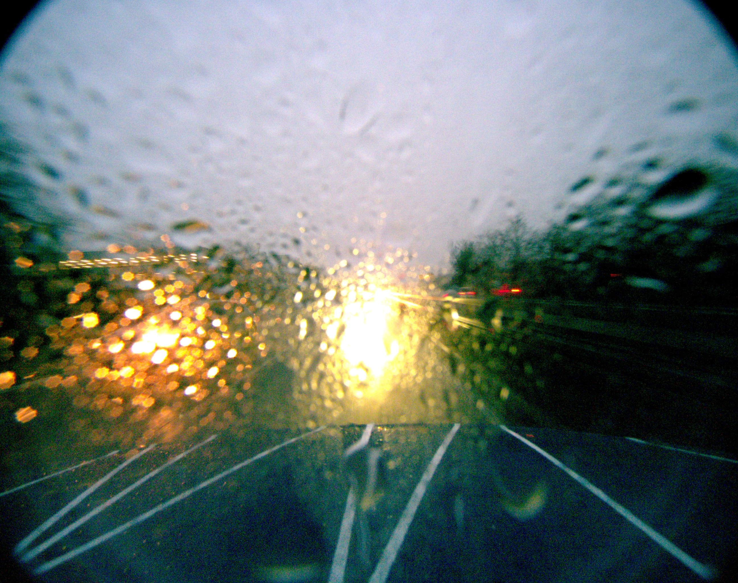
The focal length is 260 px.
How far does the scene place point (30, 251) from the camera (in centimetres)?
1424

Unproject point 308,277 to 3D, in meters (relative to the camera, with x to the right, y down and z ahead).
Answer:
(-17.90, -4.86, 75.35)

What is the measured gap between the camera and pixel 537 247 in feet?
97.7

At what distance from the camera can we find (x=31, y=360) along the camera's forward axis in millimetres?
7385

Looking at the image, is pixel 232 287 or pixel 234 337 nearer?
pixel 234 337

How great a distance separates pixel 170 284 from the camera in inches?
1010

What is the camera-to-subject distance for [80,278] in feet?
55.0

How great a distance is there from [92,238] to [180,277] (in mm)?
8825

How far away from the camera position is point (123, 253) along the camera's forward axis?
19963mm

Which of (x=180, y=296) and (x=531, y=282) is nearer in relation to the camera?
(x=180, y=296)

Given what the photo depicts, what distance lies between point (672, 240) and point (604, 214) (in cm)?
496

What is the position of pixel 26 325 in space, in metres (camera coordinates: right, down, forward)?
(-16.51, 1.48, 12.44)

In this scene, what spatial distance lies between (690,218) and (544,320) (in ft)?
74.7

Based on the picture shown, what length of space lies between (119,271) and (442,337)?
90.7 ft

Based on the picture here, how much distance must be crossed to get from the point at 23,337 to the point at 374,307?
1808 centimetres

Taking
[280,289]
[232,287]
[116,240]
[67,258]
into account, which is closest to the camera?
[67,258]

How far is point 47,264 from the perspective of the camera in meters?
14.7

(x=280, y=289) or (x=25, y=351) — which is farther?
(x=280, y=289)

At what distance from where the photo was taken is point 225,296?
32.7 metres

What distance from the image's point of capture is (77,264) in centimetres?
1771

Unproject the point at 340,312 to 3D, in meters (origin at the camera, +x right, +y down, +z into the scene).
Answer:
(-2.44, 1.46, 21.08)

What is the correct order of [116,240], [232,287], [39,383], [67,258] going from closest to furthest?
[39,383], [67,258], [116,240], [232,287]

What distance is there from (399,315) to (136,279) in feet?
70.9
